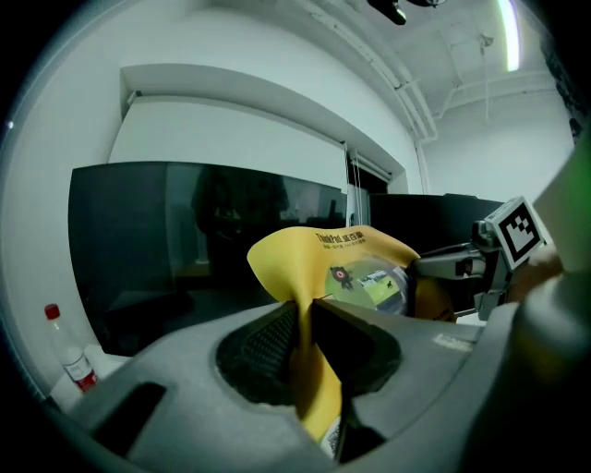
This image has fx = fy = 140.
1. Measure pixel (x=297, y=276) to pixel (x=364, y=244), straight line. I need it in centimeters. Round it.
Around 12 cm
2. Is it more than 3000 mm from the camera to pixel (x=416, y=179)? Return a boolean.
False
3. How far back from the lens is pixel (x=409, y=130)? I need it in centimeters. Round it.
Around 164 cm
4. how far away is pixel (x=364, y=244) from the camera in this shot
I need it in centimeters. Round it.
Around 19 cm
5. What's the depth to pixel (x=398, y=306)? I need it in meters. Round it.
Around 0.15 m
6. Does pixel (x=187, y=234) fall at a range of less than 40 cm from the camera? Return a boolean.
True
